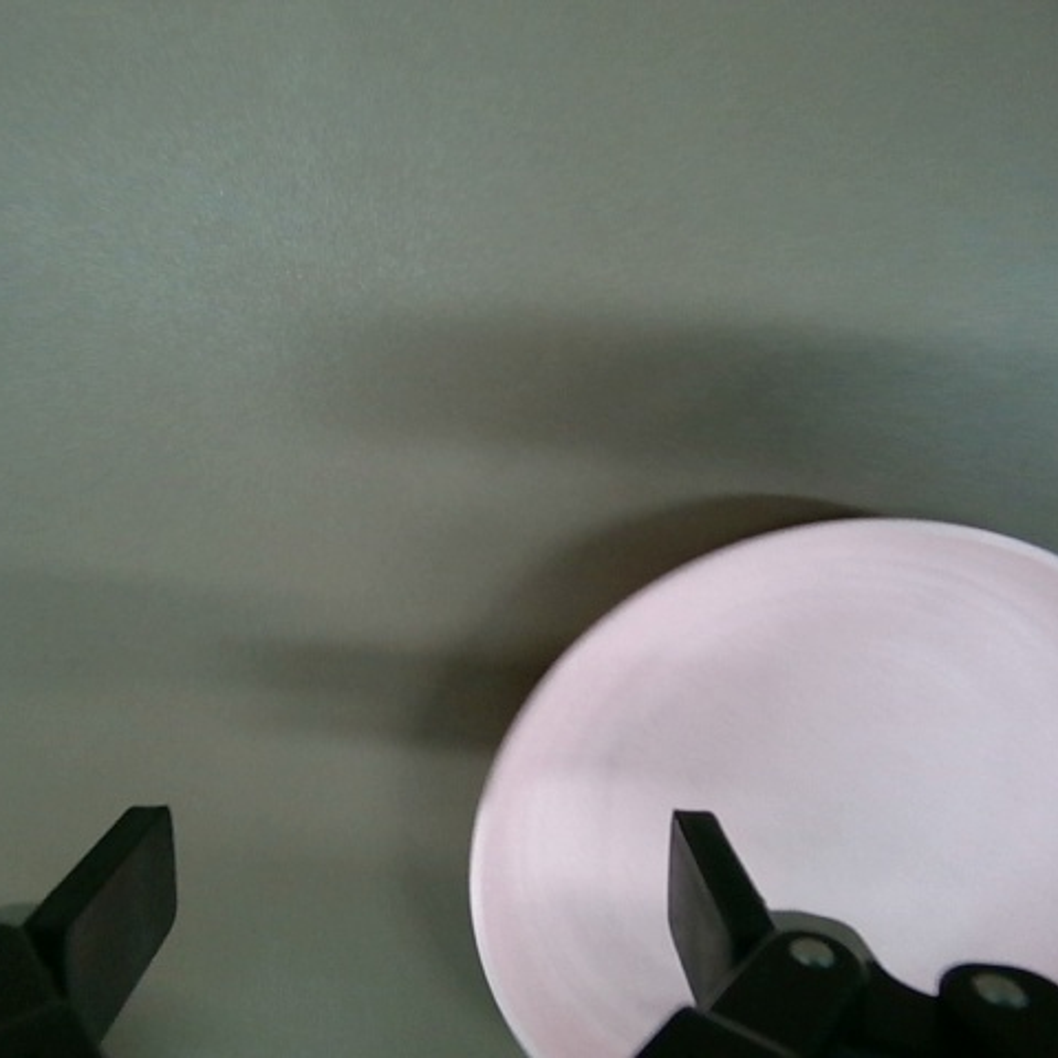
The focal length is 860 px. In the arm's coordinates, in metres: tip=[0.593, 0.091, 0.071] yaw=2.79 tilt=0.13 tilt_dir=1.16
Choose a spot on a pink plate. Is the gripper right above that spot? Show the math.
Pink plate: at (915, 715)
Going straight down, the gripper lands at: (437, 716)
Offset right in the image ≈ 0.129 m
Offset up in the image ≈ -0.002 m
Image right, in the arm's axes = (cos(yaw), sin(yaw)) = (cos(2.79), sin(2.79)) = (-0.939, 0.344)
Image up, in the arm's axes = (-sin(yaw), cos(yaw)) = (-0.344, -0.939)
Move = offset right × image right + offset up × image up = 0.129 × (-0.939, 0.344) + (-0.002) × (-0.344, -0.939) = (-0.120, 0.046) m
New position = tip + move = (0.593, 0.091) + (-0.120, 0.046) = (0.473, 0.137) m
Distance to move = √((-0.120)² + 0.046²) = 0.129 m
Lined up (within 0.02 m)? 0.129 ≥ 0.02, so no
